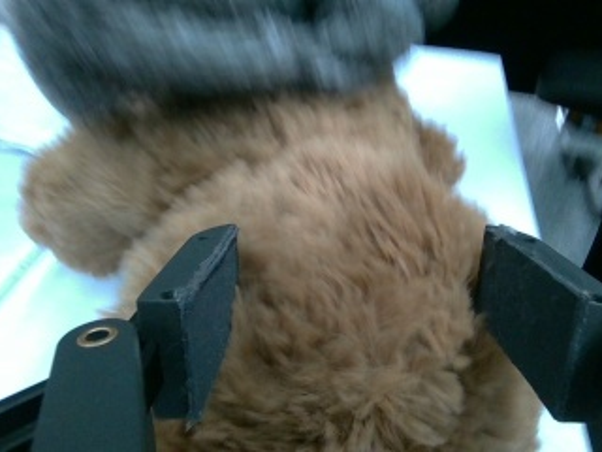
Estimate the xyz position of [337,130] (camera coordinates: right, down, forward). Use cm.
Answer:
(1.3, -3.4, 14.6)

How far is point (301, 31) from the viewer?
144mm

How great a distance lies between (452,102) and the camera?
34.8 centimetres

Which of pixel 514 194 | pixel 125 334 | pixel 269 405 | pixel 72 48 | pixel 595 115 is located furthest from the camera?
pixel 595 115

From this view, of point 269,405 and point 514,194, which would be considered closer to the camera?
point 269,405

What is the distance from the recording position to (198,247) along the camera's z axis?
8.8 cm

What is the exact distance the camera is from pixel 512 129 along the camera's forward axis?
0.325m

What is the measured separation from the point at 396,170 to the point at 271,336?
56mm

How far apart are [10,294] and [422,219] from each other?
0.754 feet

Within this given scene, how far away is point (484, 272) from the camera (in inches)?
3.77

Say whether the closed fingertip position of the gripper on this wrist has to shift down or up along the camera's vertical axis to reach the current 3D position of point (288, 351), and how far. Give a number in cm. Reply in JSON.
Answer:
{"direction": "down", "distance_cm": 1.9}

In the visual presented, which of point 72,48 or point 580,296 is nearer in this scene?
point 580,296

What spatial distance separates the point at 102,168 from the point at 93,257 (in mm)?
49

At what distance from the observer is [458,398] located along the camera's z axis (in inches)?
3.40

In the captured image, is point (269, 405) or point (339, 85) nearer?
point (269, 405)

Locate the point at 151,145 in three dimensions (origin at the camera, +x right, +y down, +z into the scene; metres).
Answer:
(-0.056, -0.030, 0.157)

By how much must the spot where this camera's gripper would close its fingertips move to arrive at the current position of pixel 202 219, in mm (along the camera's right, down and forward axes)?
(-43, -9, 3)

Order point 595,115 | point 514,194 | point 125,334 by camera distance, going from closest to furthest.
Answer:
point 125,334 → point 514,194 → point 595,115

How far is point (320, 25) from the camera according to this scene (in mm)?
146

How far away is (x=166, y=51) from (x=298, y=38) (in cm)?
4.4

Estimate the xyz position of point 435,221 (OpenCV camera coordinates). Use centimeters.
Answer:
(3.4, -0.1, 10.1)

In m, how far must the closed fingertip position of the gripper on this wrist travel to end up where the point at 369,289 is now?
0.022

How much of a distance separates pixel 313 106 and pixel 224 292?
0.089 m

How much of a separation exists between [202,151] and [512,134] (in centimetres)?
27.5

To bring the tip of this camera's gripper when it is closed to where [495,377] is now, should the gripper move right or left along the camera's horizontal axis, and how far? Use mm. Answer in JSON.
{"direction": "right", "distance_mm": 28}

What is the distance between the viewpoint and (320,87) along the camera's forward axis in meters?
0.152

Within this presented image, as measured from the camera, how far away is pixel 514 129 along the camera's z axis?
1.066 feet
